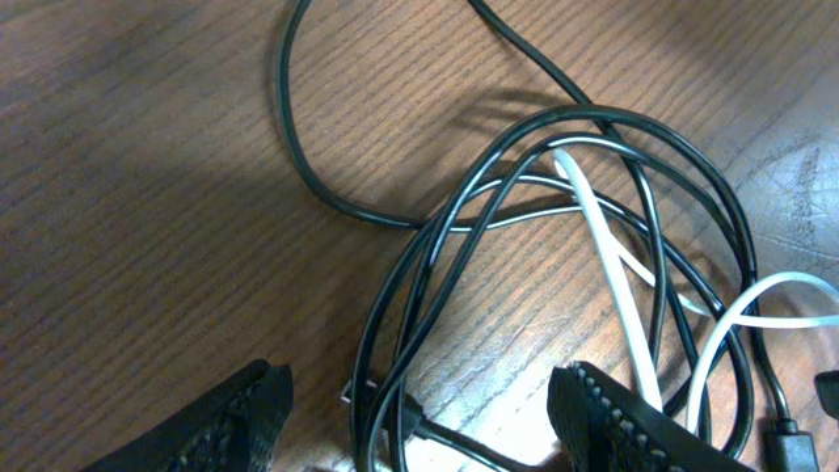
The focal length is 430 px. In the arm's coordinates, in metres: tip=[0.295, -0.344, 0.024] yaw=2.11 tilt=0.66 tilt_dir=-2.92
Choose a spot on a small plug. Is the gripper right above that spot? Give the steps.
Small plug: at (788, 443)
Where the gripper would land: (399, 372)
Gap right in the picture ≈ 0.141 m
Gap up in the picture ≈ -0.027 m
Picture right, in the arm's axes = (cos(yaw), sin(yaw)) = (cos(2.11), sin(2.11)) = (-0.513, 0.858)
Picture up, in the arm's axes = (-sin(yaw), cos(yaw)) = (-0.858, -0.513)
Move = gap right × picture right + gap up × picture up = 0.141 × (-0.513, 0.858) + (-0.027) × (-0.858, -0.513) = (-0.049, 0.135) m
Target = tip + move = (0.295, -0.344) + (-0.049, 0.135) = (0.246, -0.209) m
Length of the move = √((-0.049)² + 0.135²) = 0.144 m
Lined up (within 0.02 m)? 0.144 ≥ 0.02, so no
